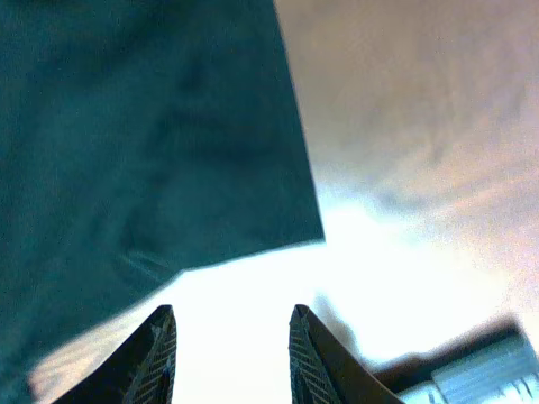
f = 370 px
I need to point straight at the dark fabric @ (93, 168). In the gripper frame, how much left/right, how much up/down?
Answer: Move the gripper 12.9 centimeters left and 4.1 centimeters down.
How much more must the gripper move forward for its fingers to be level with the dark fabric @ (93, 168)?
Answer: Close to 24.2 centimeters.
